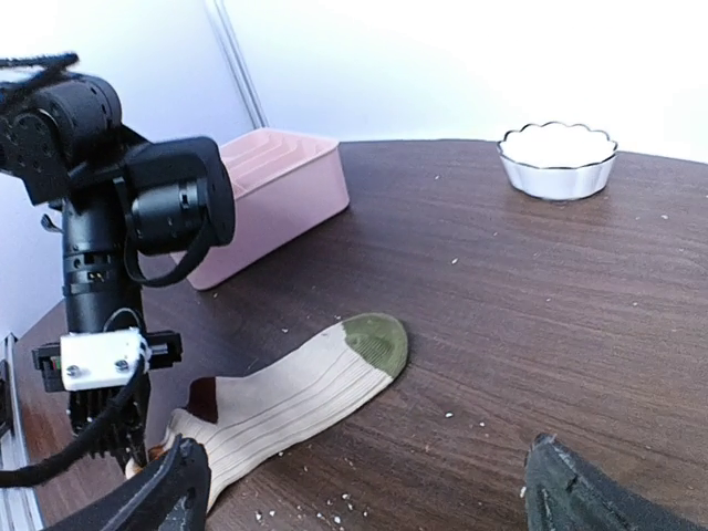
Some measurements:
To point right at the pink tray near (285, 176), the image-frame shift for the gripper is up.
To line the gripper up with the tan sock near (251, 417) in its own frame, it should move 7.9 centimetres to the left and 11.2 centimetres down.
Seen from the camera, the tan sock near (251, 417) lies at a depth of 24.5 centimetres.
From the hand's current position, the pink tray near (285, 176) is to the left.
